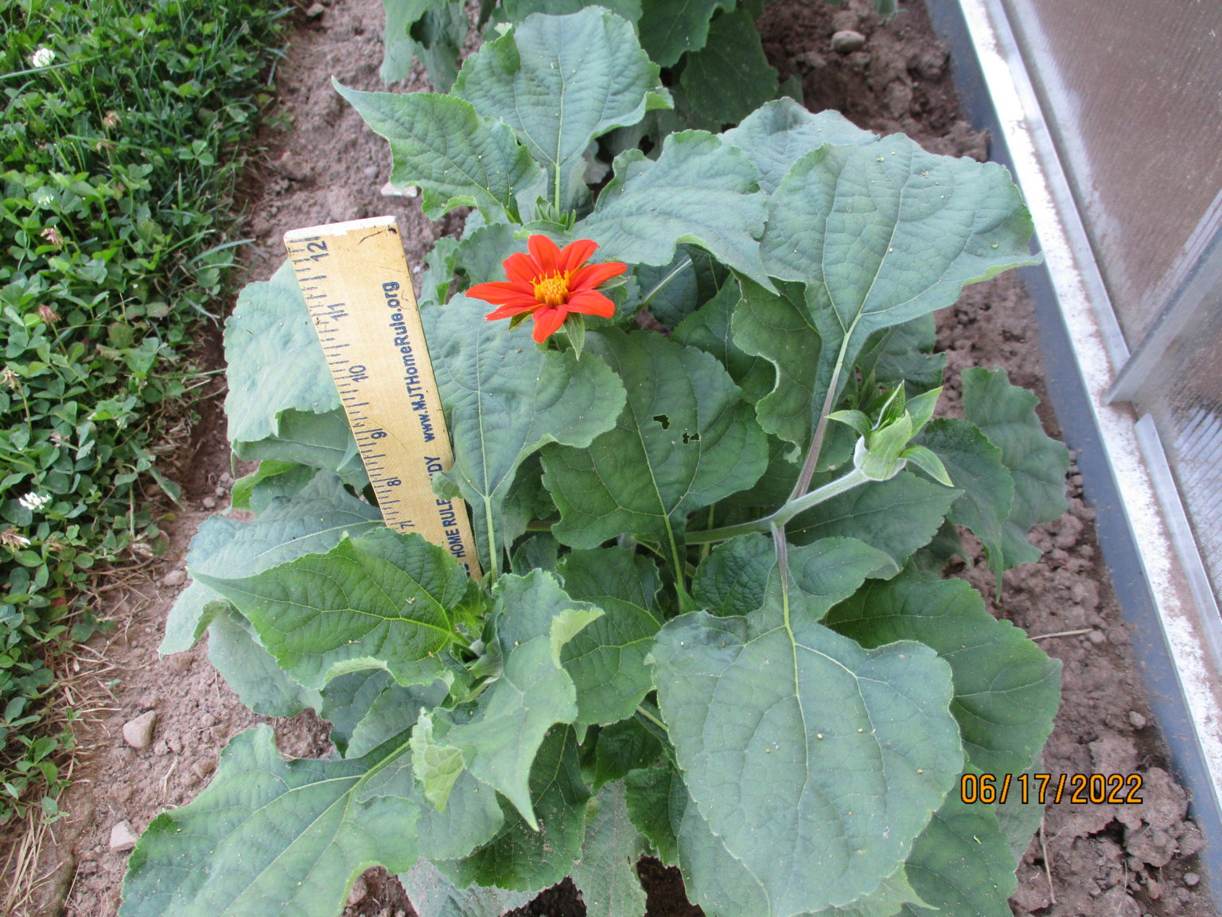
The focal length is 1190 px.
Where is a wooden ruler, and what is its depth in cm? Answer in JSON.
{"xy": [383, 371], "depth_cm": 49.7}
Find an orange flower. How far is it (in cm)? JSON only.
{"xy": [550, 285], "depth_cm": 48.8}
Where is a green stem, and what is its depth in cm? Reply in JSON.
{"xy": [784, 510], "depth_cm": 57.0}
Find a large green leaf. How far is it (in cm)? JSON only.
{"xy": [889, 237], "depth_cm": 55.1}
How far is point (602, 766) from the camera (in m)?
0.556
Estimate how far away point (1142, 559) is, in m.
0.736
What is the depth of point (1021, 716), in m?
0.531
